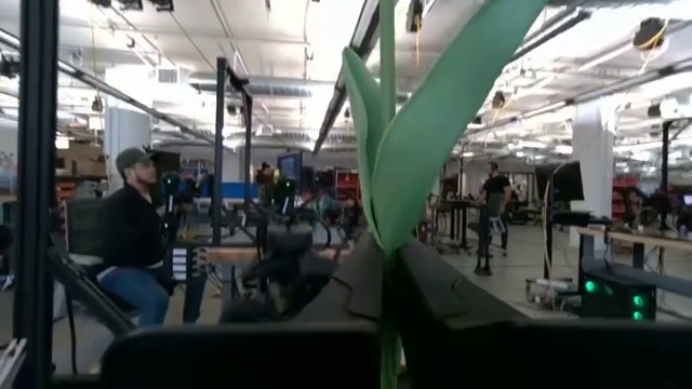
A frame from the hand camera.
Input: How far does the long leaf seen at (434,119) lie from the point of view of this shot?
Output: Approx. 0.1 m
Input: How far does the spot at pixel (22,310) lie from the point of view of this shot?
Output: Approx. 0.5 m
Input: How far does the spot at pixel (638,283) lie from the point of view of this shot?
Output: Approx. 2.6 m
